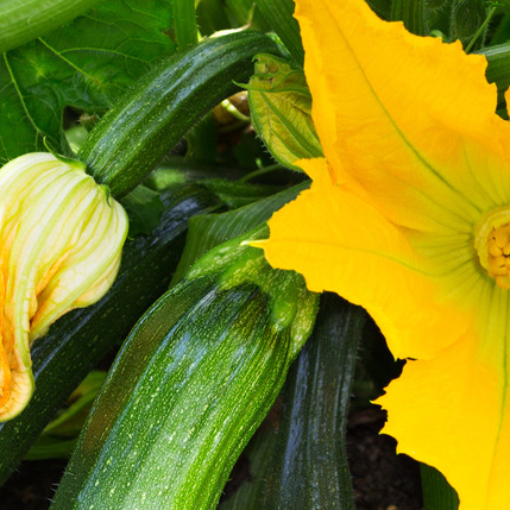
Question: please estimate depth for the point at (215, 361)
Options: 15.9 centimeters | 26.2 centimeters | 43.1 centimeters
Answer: 43.1 centimeters

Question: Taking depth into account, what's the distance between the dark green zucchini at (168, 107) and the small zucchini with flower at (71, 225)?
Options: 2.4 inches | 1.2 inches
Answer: 2.4 inches

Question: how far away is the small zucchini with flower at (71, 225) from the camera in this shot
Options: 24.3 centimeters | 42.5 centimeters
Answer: 42.5 centimeters

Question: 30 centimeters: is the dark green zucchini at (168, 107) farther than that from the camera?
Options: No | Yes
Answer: Yes

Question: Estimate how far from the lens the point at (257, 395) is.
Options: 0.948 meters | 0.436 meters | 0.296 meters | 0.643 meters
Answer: 0.436 meters

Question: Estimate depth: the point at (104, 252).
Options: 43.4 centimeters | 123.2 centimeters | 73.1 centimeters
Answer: 43.4 centimeters

